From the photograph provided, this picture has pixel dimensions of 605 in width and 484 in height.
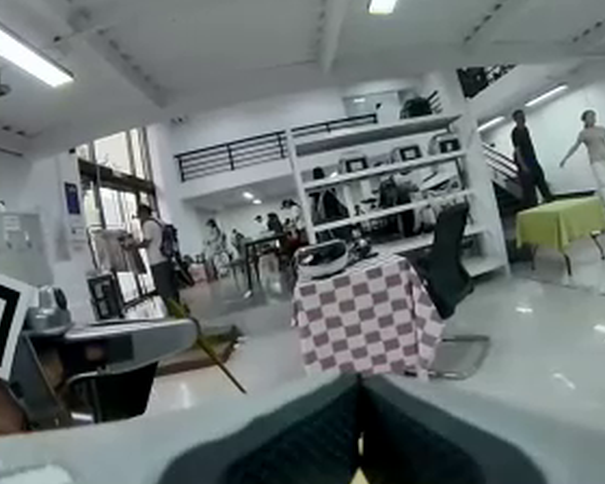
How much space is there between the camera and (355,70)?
11.778 ft

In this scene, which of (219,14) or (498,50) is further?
(498,50)

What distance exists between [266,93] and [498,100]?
366.9 centimetres

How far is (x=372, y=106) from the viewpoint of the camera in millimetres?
4596

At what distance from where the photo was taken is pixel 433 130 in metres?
3.565

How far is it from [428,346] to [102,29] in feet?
11.061

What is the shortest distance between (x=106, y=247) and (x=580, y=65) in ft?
25.458

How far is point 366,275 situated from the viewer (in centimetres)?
169.2

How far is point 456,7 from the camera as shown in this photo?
272.5 centimetres

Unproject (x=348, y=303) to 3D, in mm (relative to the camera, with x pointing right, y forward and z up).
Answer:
(242, 1707, -329)

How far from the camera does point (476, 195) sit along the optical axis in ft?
11.500

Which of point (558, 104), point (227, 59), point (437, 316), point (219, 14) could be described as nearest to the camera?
point (437, 316)

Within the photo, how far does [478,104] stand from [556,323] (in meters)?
4.158

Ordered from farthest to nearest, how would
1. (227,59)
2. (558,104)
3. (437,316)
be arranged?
(558,104) > (227,59) > (437,316)

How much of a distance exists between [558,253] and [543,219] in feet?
3.227

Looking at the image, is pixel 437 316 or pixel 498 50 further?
pixel 498 50

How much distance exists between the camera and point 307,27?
2845mm

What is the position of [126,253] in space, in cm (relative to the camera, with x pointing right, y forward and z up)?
(-254.6, 455.1, -19.5)

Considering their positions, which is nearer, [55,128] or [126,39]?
[126,39]

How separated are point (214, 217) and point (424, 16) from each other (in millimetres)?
3811

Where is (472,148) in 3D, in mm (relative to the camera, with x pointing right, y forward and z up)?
(2005, 3443, 1114)

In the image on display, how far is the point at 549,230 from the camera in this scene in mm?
2613

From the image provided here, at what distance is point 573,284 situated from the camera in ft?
7.706
